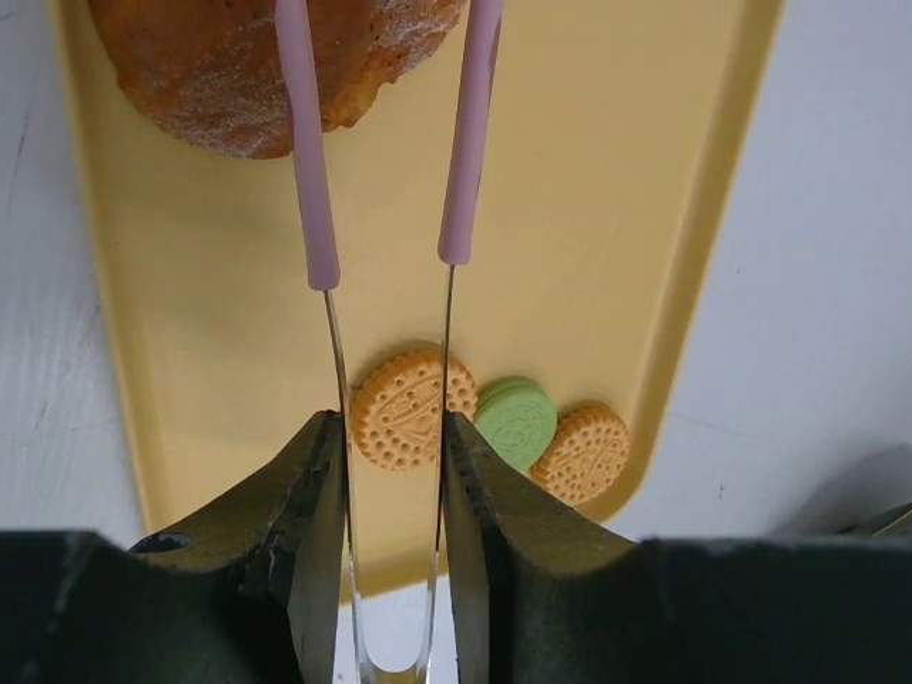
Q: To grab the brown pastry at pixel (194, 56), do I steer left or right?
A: left
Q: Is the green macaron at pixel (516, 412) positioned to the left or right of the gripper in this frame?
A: right
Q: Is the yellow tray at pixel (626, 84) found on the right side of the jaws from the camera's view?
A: Yes.
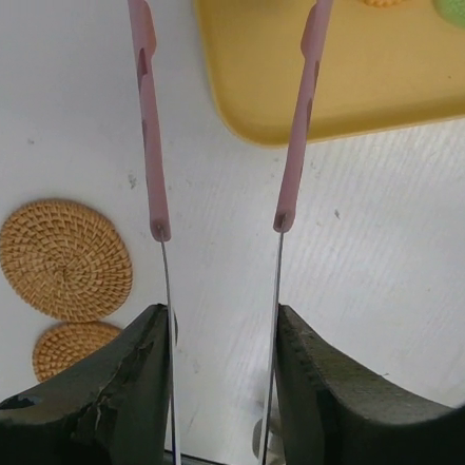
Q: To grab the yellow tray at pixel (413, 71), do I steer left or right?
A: right
